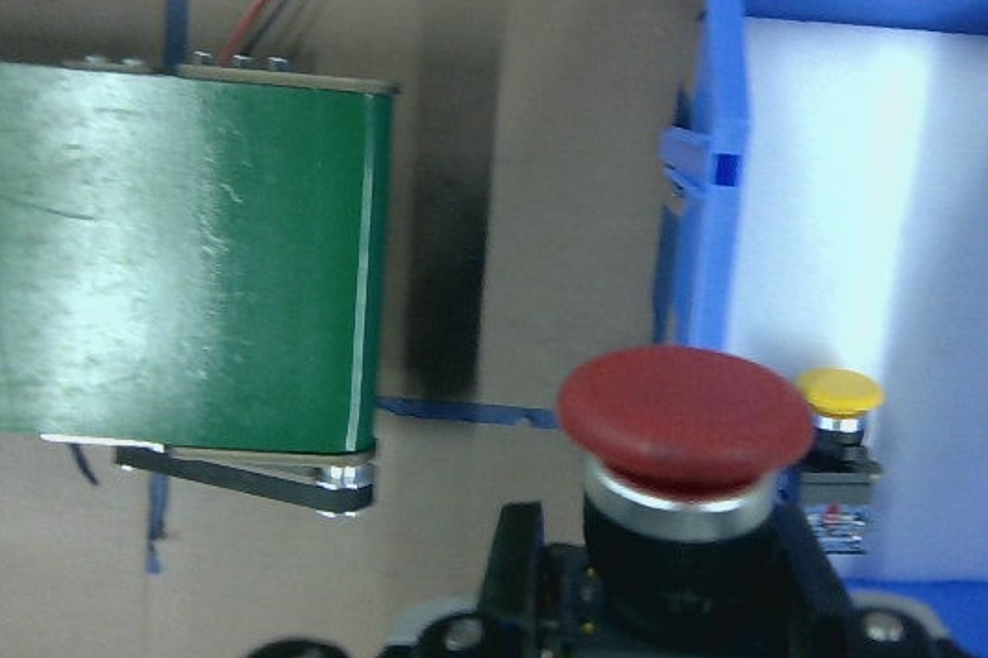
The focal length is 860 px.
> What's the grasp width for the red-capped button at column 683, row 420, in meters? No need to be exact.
Roughly 0.04 meters.
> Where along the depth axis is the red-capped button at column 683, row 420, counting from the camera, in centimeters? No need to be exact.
Roughly 13 centimeters.
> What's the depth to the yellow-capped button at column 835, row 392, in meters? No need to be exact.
Roughly 0.37 meters.
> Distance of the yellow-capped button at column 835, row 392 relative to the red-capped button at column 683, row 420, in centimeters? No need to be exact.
Roughly 26 centimeters.
